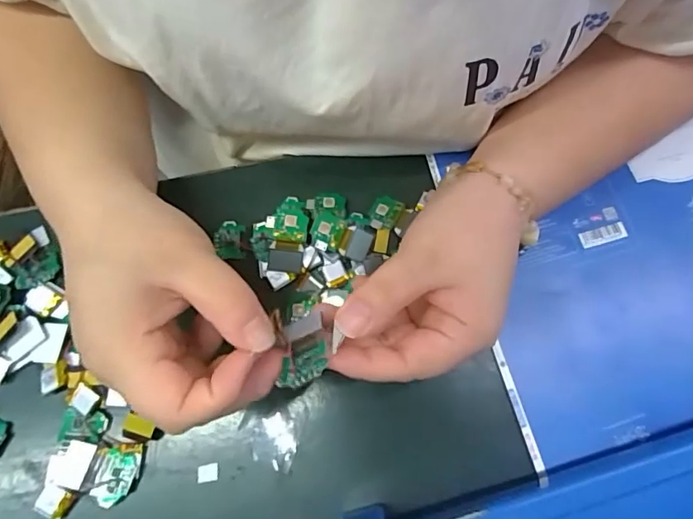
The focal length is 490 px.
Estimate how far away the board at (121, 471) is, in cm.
26.4
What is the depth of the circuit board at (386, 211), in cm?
32.7
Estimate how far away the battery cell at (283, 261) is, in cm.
30.9
